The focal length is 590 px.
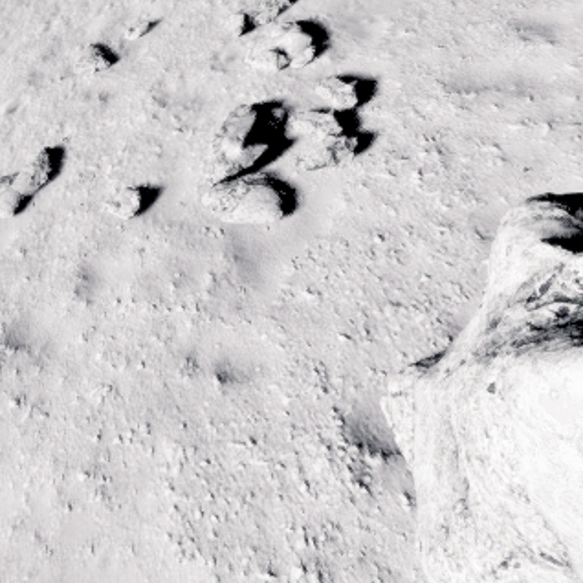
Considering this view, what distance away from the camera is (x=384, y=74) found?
746 centimetres

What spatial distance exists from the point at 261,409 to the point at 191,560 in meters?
1.27

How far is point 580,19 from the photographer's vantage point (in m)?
6.96

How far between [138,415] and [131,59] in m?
6.64

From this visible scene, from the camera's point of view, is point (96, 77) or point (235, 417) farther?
point (96, 77)

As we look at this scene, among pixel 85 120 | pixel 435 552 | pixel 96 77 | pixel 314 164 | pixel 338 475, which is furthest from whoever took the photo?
pixel 96 77

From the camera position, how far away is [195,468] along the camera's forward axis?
17.5 feet

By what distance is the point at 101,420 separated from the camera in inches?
229

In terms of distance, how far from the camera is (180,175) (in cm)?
749

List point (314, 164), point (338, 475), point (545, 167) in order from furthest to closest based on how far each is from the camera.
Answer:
point (314, 164) → point (545, 167) → point (338, 475)

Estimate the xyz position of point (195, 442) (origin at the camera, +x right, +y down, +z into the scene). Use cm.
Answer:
(-89, 131, 544)

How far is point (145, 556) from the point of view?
16.5ft

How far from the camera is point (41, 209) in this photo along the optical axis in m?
7.99

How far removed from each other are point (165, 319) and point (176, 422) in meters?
1.15

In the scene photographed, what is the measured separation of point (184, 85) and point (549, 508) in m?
7.45

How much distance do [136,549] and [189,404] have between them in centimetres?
124

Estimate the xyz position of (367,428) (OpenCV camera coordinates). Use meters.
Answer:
(0.54, 1.03, 5.14)

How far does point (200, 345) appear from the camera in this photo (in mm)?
5982

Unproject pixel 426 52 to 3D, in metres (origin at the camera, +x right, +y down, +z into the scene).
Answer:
(1.68, -3.04, 7.47)

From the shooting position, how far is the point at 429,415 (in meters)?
4.59

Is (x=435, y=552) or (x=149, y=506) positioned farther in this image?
(x=149, y=506)

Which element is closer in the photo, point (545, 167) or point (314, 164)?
point (545, 167)

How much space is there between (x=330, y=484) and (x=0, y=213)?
608cm
